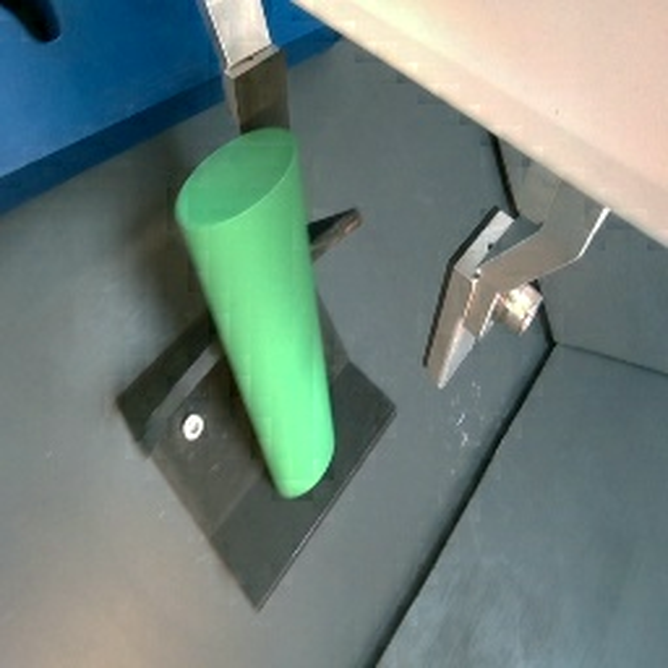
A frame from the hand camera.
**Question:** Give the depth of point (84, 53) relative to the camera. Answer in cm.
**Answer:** 15.1

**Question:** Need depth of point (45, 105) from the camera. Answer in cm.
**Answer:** 14.5

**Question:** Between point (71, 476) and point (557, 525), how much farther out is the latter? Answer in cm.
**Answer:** 13.8

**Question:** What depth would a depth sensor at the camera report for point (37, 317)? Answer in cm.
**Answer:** 18.6

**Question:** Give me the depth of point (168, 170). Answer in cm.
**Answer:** 21.5

